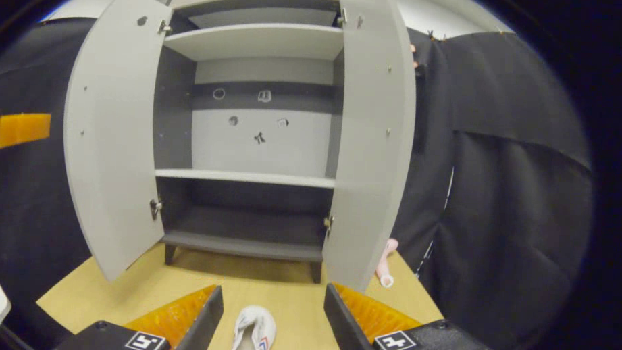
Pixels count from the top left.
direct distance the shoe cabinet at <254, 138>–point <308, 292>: 595 mm
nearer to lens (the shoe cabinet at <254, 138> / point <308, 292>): point <308, 292>
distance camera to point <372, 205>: 282 mm
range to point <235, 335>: 290 mm
